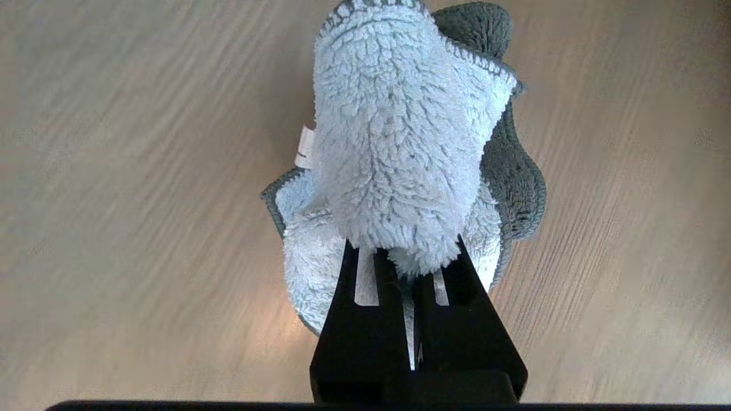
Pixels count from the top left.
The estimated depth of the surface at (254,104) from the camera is 205 millimeters.
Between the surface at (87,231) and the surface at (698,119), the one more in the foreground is the surface at (87,231).
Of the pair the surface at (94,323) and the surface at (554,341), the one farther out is the surface at (554,341).
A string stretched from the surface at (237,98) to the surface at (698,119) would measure 324 millimeters.
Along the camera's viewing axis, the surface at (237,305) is 227 millimeters out.
